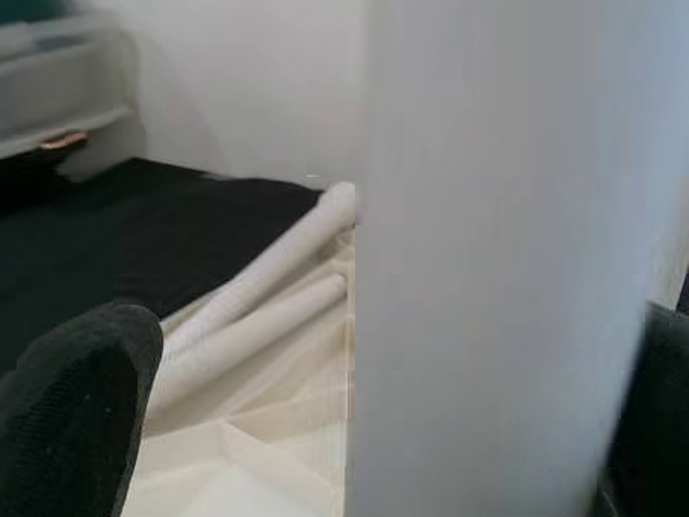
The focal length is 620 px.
From the viewpoint of this photo, the surface at (432,281) is 68 mm away.
From the viewpoint of this photo, the surface at (562,461) is 76 mm away.
From the viewpoint of this photo, the surface at (561,331) is 68 mm away.
From the viewpoint of this photo, the surface at (431,501) is 76 mm away.
From the viewpoint of this photo, the surface at (120,451) is 81 mm away.
From the viewpoint of this photo, the surface at (18,55) is 704 mm away.
Measured in 3D, the distance from the surface at (120,451) to the surface at (432,281) is 48 mm.
As the crow flies, the surface at (18,55) to the surface at (562,461) is 803 mm.
